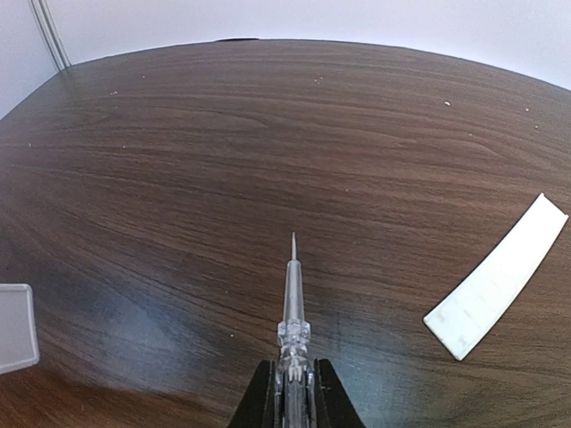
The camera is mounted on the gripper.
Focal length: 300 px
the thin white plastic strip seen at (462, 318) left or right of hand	right
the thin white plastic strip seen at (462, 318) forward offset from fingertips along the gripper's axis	0.036 m
